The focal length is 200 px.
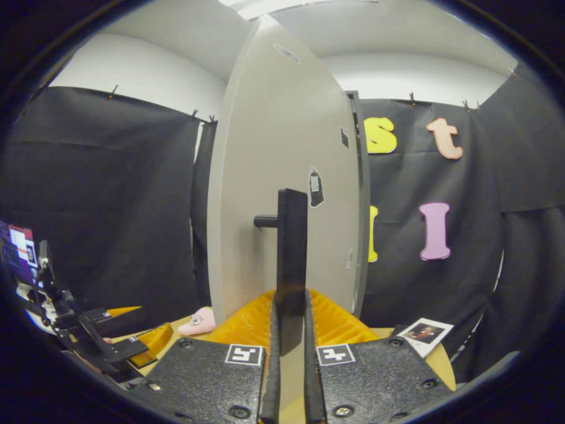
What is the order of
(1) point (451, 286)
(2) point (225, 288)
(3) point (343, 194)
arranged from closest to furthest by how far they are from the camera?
1. (2) point (225, 288)
2. (3) point (343, 194)
3. (1) point (451, 286)

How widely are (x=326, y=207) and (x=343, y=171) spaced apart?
0.347 ft

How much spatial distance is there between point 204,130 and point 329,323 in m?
1.296

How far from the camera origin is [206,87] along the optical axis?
1331mm

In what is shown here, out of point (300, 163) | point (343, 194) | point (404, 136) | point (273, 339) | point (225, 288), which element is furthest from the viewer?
point (404, 136)

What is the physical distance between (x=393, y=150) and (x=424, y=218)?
0.382m

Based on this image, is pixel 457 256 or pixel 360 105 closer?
pixel 360 105

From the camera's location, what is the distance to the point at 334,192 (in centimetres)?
28.4

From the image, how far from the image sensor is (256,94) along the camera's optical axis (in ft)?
0.494

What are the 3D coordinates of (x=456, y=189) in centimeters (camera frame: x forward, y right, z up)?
(61.1, 74.4, 11.3)

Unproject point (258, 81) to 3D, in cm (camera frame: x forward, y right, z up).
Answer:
(15.2, -2.5, 14.3)

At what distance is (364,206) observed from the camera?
0.393 meters

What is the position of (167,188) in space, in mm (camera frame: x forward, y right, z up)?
(912, -604, 141)

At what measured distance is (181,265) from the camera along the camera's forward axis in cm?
91.4

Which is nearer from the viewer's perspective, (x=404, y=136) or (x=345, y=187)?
(x=345, y=187)

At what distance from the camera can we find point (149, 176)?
2.738ft

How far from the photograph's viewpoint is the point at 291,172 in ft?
0.619

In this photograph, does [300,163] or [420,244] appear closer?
[300,163]

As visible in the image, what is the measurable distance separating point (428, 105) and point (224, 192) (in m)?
1.201

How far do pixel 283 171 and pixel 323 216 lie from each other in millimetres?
101

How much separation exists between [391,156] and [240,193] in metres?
0.884

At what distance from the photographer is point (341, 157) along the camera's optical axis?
12.48 inches

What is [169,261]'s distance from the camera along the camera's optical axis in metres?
0.861
